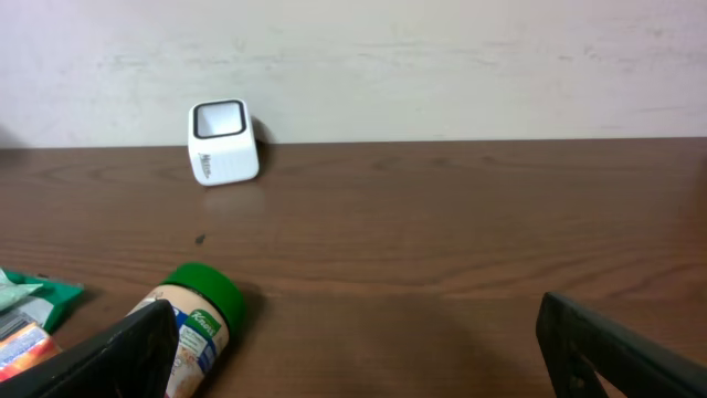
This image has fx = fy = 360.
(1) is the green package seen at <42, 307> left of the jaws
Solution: Yes.
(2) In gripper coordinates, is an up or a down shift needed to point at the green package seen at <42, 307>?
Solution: down
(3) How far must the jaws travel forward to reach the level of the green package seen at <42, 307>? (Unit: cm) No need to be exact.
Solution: 16
